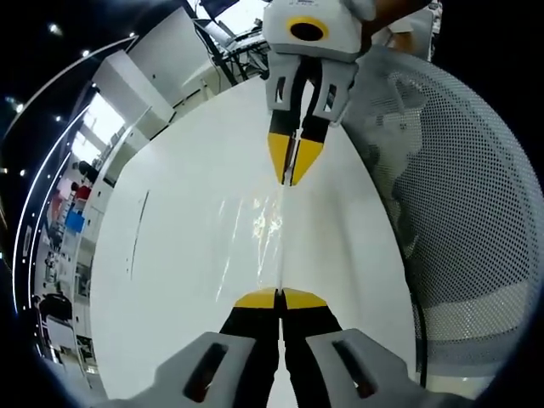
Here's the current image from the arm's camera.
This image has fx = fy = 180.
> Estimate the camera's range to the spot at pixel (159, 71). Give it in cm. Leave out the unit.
273.0
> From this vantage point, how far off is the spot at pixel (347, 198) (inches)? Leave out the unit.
9.4
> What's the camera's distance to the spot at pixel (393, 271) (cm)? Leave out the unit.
17.2
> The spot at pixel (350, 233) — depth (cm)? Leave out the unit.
21.6
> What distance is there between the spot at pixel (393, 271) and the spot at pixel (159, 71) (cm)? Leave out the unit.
512.6
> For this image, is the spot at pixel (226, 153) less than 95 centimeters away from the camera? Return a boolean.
True
